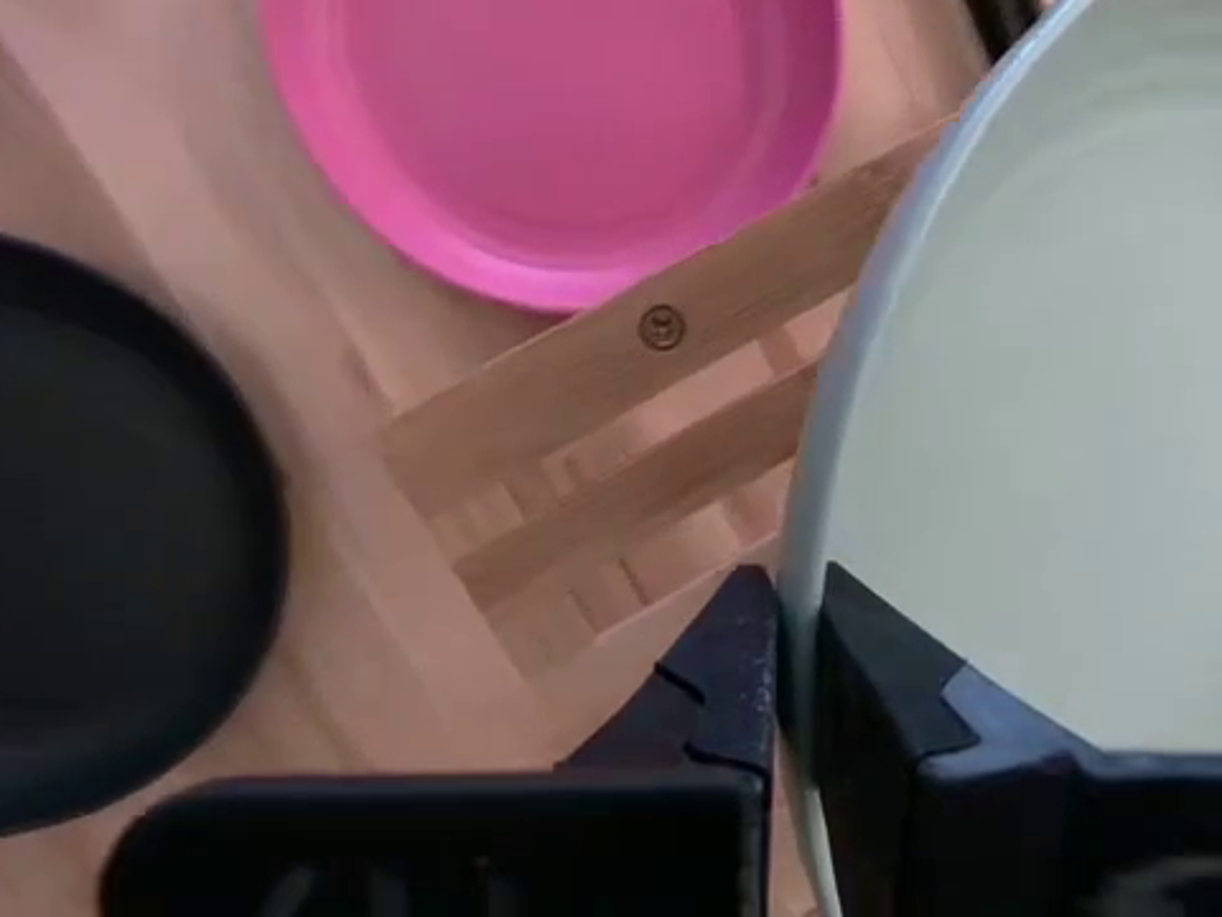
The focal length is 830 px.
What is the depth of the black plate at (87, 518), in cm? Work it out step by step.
Physical size ≈ 18.0 cm
Edges: (84, 268), (84, 811)
Size in the image = 811 - 268 = 543 px
Distance = focal length * physical size / size in the image = 830 * 18.0 / 543 = 27.5 cm
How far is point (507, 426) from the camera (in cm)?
15.0
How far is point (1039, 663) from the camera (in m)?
0.14
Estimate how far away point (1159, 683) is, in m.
0.15
